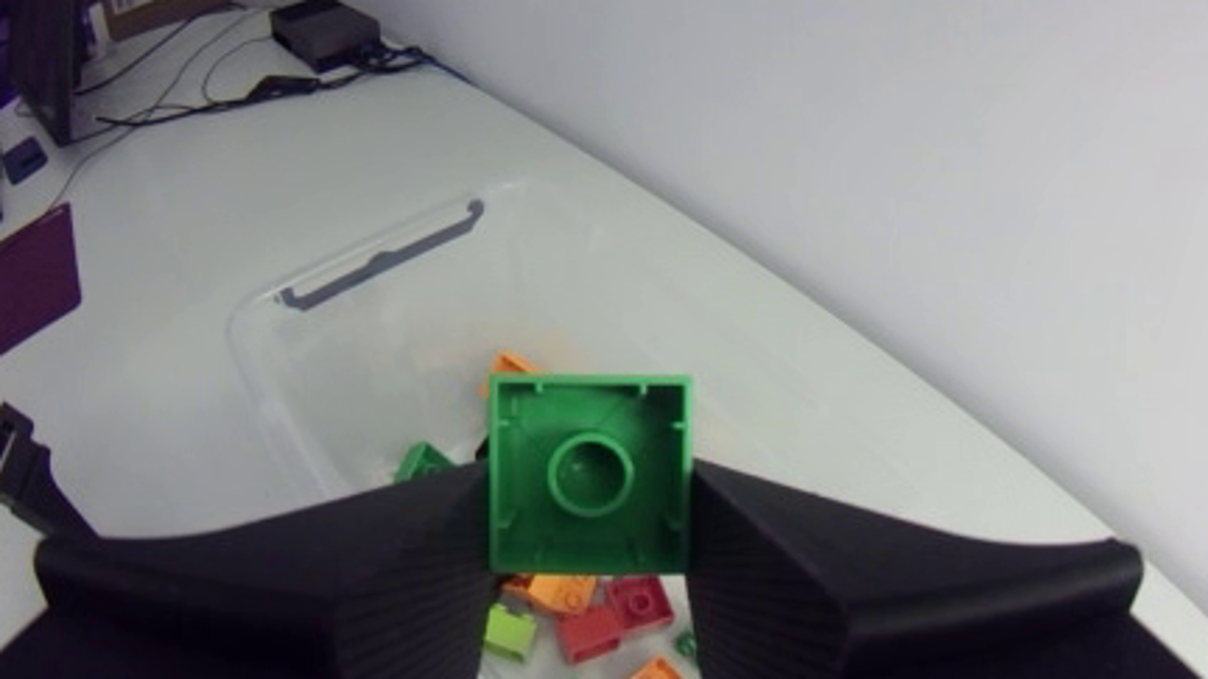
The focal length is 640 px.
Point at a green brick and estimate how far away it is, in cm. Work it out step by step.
Location: (588, 476)
Edges: (588, 375), (588, 574)
Span in pixels = 574 − 375 = 199 px
True span ≈ 3.3 cm
Distance = focal length × true span ÷ span in pixels = 640 × 3.3 ÷ 199 = 10.6 cm
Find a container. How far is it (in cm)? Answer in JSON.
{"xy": [289, 353], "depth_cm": 29.8}
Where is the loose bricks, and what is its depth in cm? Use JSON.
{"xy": [602, 632], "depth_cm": 31.0}
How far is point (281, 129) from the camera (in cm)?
73.1
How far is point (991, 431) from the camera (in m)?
0.478
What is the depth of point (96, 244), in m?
0.558
